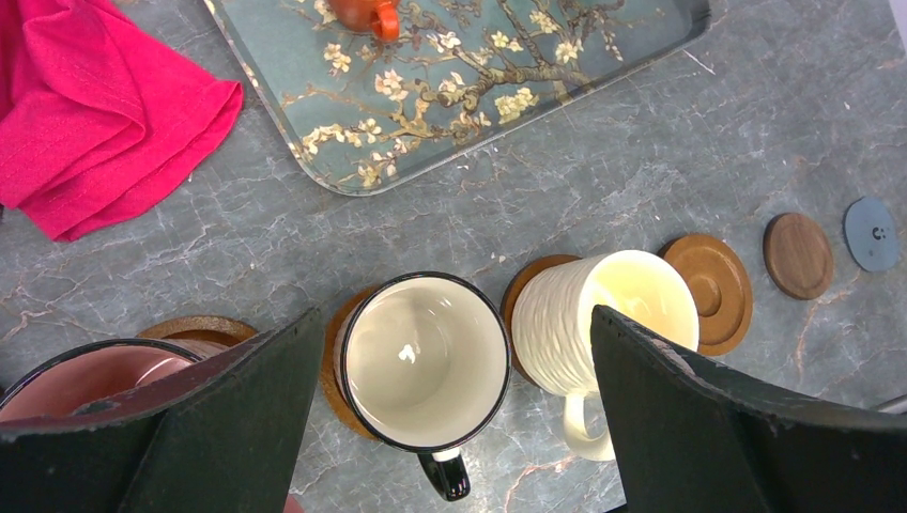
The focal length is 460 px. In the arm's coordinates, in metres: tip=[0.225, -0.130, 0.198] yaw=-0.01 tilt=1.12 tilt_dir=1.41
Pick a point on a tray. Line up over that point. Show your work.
Tray: at (382, 107)
Where the gripper would land: (379, 339)
Offset right in the picture ~ -0.004 m
Offset up in the picture ~ 0.174 m
Picture right, in the arm's axes = (cos(yaw), sin(yaw)) = (cos(-0.01), sin(-0.01)) = (1.000, -0.010)
Picture up, in the arm's axes = (-sin(yaw), cos(yaw)) = (0.010, 1.000)
Move = offset right * picture right + offset up * picture up = -0.004 * (1.000, -0.010) + 0.174 * (0.010, 1.000) = (-0.002, 0.174) m
New position = tip + move = (0.225, -0.130) + (-0.002, 0.174) = (0.223, 0.044) m
Length of the move = sqrt((-0.002)**2 + 0.174**2) = 0.174 m
Lined up already (within 0.02 m)? 0.174 >= 0.02, so no
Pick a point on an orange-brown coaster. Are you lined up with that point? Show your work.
Orange-brown coaster: at (524, 275)
Where the gripper would land: (379, 339)
Offset right in the picture ~ 0.111 m
Offset up in the picture ~ 0.050 m
Picture right, in the arm's axes = (cos(yaw), sin(yaw)) = (cos(-0.01), sin(-0.01)) = (1.000, -0.010)
Picture up, in the arm's axes = (-sin(yaw), cos(yaw)) = (0.010, 1.000)
Move = offset right * picture right + offset up * picture up = 0.111 * (1.000, -0.010) + 0.050 * (0.010, 1.000) = (0.112, 0.049) m
New position = tip + move = (0.225, -0.130) + (0.112, 0.049) = (0.337, -0.081) m
Length of the move = sqrt(0.112**2 + 0.049**2) = 0.122 m
Lined up (within 0.02 m)? 0.122 >= 0.02, so no
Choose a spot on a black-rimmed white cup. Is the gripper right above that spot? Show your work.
Black-rimmed white cup: at (420, 347)
Where the gripper would land: (379, 339)
Offset right in the picture ~ 0.029 m
Offset up in the picture ~ -0.006 m
Picture right, in the arm's axes = (cos(yaw), sin(yaw)) = (cos(-0.01), sin(-0.01)) = (1.000, -0.010)
Picture up, in the arm's axes = (-sin(yaw), cos(yaw)) = (0.010, 1.000)
Move = offset right * picture right + offset up * picture up = 0.029 * (1.000, -0.010) + (-0.006) * (0.010, 1.000) = (0.029, -0.006) m
New position = tip + move = (0.225, -0.130) + (0.029, -0.006) = (0.254, -0.136) m
Length of the move = sqrt(0.029**2 + (-0.006)**2) = 0.030 m
Lined up (within 0.02 m)? 0.030 >= 0.02, so no
